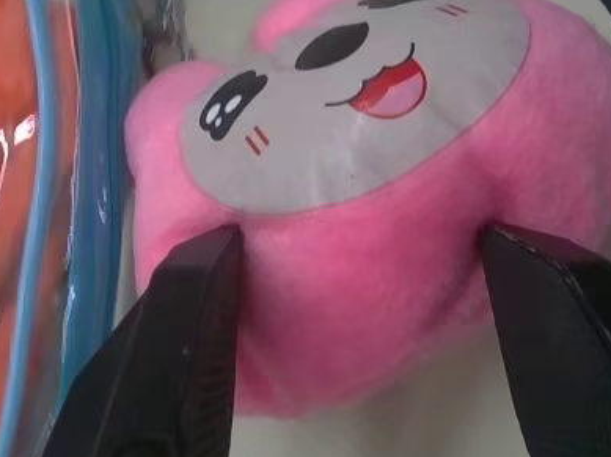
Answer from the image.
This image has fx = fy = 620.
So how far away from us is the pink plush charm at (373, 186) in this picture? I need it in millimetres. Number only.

91

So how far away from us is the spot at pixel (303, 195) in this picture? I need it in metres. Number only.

0.093

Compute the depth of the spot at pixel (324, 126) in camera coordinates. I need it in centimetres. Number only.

9.8

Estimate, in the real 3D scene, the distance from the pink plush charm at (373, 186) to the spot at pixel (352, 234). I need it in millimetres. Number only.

8

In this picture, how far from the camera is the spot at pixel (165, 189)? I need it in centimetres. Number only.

10.8

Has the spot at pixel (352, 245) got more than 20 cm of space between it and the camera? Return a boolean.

false

